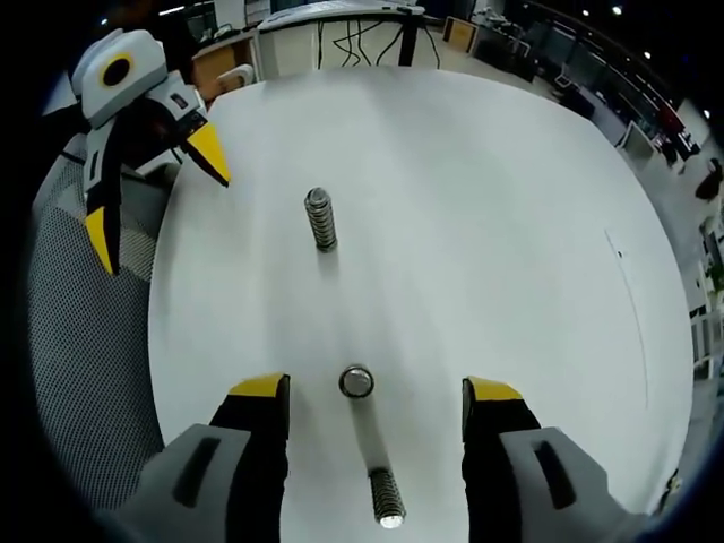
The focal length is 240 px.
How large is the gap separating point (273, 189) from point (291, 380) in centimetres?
16.9

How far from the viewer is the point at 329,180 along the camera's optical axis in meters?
0.211

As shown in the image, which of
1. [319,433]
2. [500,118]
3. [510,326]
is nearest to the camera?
[319,433]

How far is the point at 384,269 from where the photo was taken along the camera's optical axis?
0.179m

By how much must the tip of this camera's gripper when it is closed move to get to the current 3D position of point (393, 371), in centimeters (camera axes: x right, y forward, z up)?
(1.1, 2.6, -0.2)

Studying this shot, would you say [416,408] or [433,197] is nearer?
[416,408]

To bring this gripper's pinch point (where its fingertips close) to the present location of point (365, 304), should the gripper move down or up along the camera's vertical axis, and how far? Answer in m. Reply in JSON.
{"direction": "up", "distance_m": 0.041}

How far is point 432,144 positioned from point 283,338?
253 mm

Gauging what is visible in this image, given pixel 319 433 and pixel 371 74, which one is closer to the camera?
pixel 319 433

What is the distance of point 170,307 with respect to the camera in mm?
155

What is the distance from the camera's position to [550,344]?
6.34 inches

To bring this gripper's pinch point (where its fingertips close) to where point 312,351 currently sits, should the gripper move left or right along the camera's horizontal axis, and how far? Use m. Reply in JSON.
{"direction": "left", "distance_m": 0.043}

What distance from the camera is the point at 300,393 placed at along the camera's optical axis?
0.465ft

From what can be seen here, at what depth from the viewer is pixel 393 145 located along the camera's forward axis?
0.775ft

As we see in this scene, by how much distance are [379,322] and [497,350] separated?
0.094 metres

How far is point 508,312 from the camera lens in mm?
171

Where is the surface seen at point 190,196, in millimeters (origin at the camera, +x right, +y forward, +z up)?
(-201, 200, 89)

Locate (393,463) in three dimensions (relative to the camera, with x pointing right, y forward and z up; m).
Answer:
(0.015, 0.126, -0.127)

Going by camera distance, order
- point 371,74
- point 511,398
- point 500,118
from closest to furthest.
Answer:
point 511,398
point 500,118
point 371,74

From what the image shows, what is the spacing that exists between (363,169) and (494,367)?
0.210 m

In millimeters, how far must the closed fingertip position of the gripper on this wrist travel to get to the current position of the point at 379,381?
24

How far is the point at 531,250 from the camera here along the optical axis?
7.70 inches

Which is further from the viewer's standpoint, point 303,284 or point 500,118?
point 500,118

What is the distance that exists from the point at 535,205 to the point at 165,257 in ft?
1.314

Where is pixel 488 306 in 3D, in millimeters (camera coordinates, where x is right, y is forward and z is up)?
(92, 172, -24)

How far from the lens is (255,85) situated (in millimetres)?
311

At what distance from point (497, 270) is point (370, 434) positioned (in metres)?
0.162
